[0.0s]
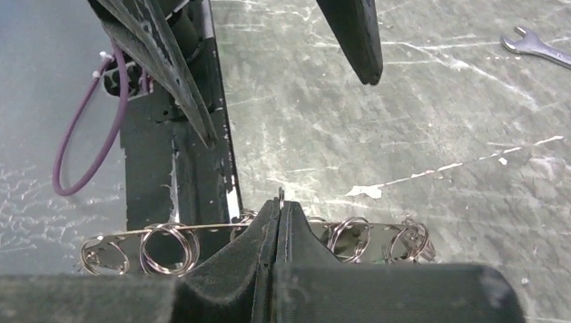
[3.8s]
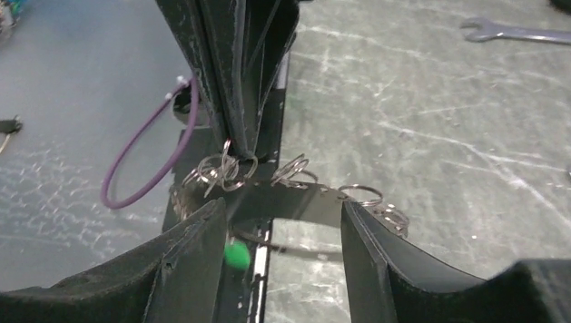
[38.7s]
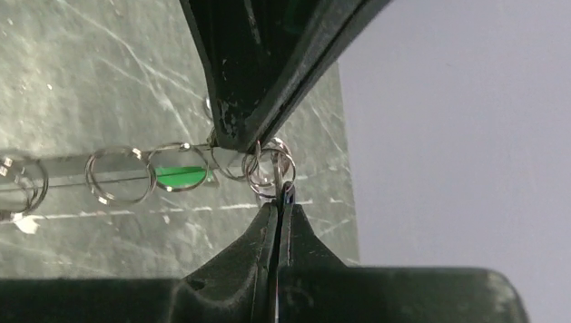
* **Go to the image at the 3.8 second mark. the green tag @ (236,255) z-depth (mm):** 405
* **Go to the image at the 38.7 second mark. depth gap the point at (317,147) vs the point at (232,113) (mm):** 542
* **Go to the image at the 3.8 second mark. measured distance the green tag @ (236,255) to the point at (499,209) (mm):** 274
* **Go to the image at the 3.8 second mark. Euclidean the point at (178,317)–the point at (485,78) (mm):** 515
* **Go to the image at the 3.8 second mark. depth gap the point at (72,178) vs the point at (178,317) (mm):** 398
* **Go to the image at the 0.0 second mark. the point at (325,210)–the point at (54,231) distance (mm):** 287
